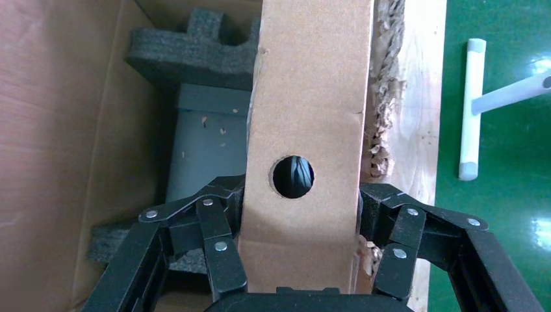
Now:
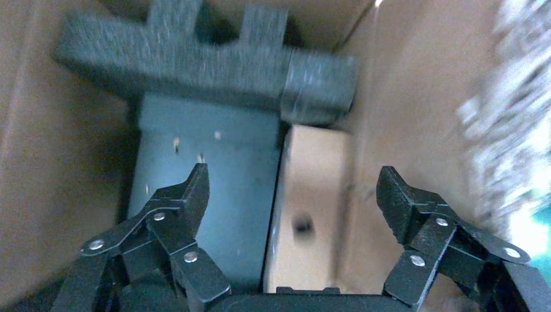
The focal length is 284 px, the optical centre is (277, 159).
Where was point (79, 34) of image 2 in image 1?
[144, 42]
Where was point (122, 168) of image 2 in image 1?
[162, 142]
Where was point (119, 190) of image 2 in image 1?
[160, 159]
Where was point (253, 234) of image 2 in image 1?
hidden
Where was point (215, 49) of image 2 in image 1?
[233, 47]
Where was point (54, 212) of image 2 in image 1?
[124, 166]
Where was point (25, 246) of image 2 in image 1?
[109, 185]
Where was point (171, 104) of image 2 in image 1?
[200, 90]
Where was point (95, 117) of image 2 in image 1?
[146, 102]
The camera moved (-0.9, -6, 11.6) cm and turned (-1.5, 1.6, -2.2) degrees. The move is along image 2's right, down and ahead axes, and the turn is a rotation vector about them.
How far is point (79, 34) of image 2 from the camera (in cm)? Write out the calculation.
Match in image 1: (144, 42)
Lens distortion: small
Without the rotation = (144, 42) rotated by (1.5, -1.6, 2.2) degrees = (137, 26)
Parallax in x = 137 - 79 = 58 px
Pixels from centre = 137 - 277 = -140 px
Depth = (focal length * move right - pixels from centre * move ahead) / parallax = (284 * (-0.9) - (-140) * 11.6) / 58 = (-255.6 - (-1624)) / 58 = 1368.4 / 58 = 23.6 cm
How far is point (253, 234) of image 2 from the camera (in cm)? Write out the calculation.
Match in image 1: hidden, so can't triangulate
Estimated depth ~ 33.7 cm
